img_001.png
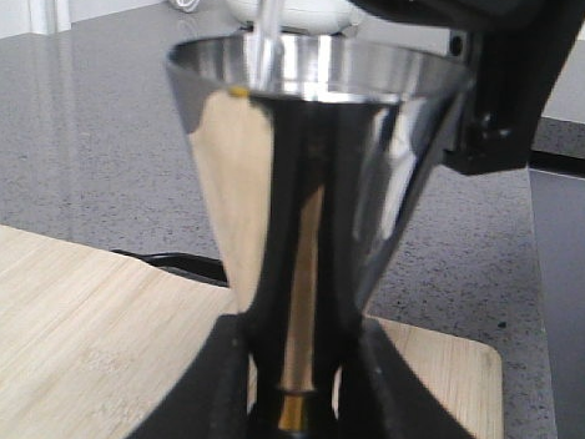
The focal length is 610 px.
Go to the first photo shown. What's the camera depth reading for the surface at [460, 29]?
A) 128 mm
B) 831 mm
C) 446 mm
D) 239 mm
A
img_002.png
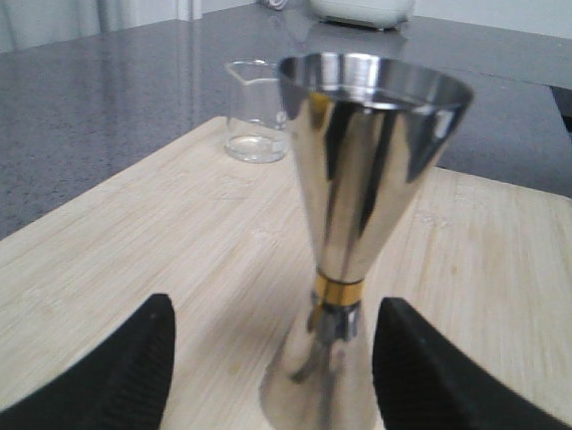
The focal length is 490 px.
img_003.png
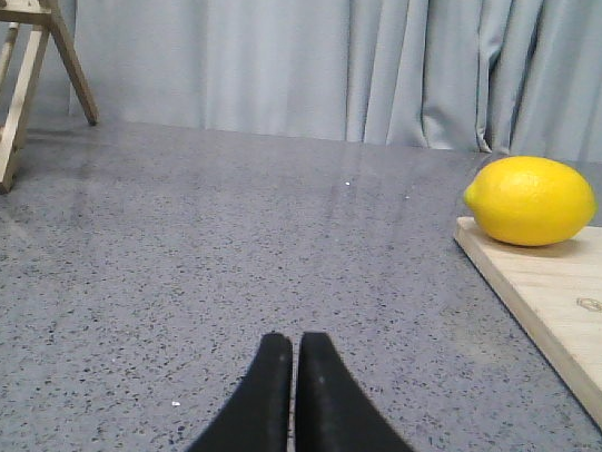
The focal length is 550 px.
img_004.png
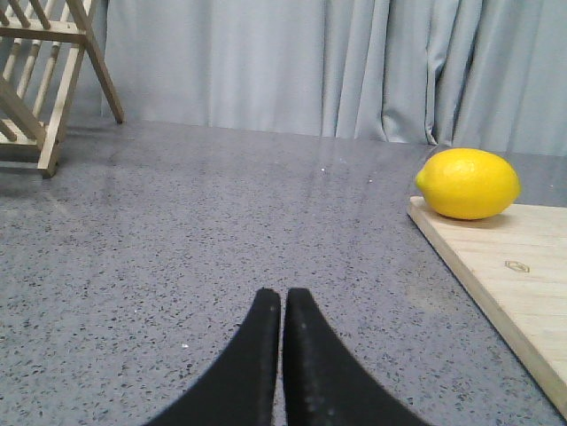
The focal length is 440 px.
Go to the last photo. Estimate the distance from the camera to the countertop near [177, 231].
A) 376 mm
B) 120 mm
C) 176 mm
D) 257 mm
A
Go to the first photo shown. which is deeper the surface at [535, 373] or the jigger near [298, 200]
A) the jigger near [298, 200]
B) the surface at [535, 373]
B
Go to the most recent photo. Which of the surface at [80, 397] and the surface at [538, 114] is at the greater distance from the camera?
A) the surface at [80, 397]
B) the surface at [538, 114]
B
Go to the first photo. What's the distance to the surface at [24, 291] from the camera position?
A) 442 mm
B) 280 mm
B
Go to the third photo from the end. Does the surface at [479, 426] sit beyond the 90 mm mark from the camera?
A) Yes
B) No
B
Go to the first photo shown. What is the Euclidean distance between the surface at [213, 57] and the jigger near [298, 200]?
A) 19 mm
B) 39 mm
B
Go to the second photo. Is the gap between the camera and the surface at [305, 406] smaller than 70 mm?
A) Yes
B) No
B
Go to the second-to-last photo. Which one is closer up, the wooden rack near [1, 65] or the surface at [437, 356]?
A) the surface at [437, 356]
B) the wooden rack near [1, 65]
A
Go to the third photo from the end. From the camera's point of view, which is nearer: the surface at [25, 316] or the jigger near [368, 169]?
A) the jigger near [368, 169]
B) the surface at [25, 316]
A
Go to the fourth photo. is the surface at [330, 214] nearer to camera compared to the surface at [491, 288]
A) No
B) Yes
A
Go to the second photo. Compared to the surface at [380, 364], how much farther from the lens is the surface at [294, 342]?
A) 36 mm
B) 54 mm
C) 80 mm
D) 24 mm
B
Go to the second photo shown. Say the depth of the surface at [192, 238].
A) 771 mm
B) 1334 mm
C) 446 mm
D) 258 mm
D
